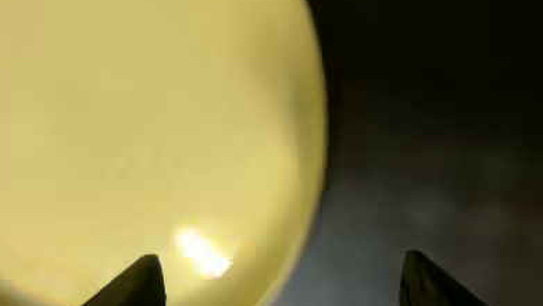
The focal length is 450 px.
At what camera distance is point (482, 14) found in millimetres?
124

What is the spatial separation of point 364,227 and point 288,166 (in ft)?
0.101

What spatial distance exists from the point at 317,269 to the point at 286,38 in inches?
2.90

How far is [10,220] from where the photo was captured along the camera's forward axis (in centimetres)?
16.8

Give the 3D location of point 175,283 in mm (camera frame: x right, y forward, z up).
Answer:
(-33, 156, -44)

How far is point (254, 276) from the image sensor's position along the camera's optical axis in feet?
0.492

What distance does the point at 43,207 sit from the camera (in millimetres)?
164

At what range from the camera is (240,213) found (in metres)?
0.146

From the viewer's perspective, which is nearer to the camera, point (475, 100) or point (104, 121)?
point (475, 100)

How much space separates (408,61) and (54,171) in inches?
4.93

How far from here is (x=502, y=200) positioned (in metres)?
0.132

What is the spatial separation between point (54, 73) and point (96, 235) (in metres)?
0.058

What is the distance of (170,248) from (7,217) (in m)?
0.065

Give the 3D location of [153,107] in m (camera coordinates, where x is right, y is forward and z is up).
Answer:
(-0.039, 0.147, 0.015)

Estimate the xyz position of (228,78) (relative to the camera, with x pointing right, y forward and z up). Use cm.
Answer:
(-1.3, 13.8, 2.3)

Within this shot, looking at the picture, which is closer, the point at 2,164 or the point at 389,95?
the point at 389,95

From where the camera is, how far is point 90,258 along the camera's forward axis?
163 millimetres

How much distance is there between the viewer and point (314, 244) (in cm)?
14.6

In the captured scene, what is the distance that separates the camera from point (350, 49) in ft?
0.437

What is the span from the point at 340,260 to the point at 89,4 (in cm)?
11.6
